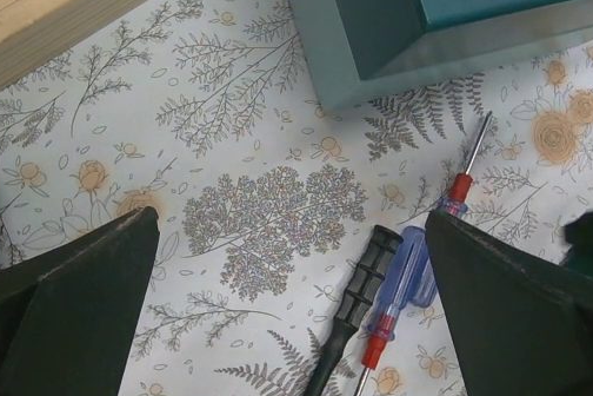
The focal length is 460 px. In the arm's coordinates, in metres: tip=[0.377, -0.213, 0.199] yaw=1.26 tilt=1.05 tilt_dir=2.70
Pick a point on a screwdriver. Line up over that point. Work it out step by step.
Screwdriver: pixel (402, 289)
Spot straight below the gripper: (236, 229)
Offset right in the picture ≈ 0.116 m
Offset up in the picture ≈ -0.040 m
Picture right, in the arm's axes = (cos(yaw), sin(yaw)) = (cos(1.26), sin(1.26)) = (0.306, 0.952)
Picture up, in the arm's axes = (-sin(yaw), cos(yaw)) = (-0.952, 0.306)
Move = offset right × picture right + offset up × picture up = 0.116 × (0.306, 0.952) + (-0.040) × (-0.952, 0.306) = (0.074, 0.098) m
New position = tip + move = (0.377, -0.213) + (0.074, 0.098) = (0.451, -0.115) m
Length of the move = √(0.074² + 0.098²) = 0.123 m
Lined up before moving (within 0.02 m)? 0.123 ≥ 0.02, so no
